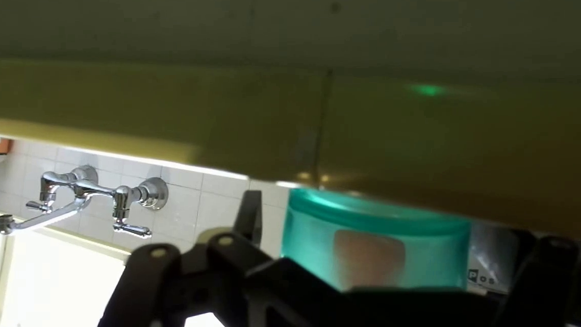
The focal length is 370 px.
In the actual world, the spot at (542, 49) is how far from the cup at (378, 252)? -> 9.3 cm
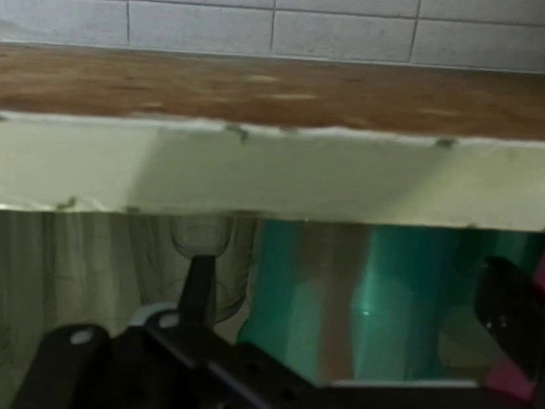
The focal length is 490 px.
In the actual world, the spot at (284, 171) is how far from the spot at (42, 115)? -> 5.2 cm
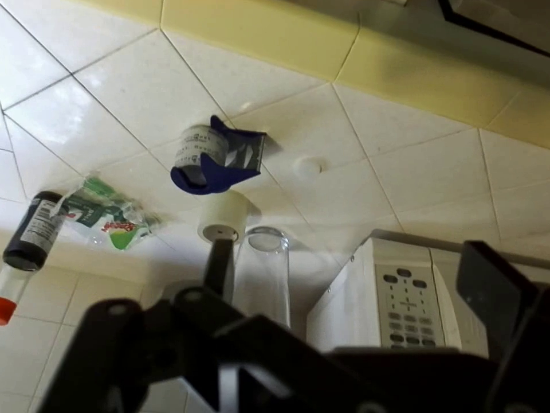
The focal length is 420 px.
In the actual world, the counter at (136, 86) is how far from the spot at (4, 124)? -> 17.5 cm
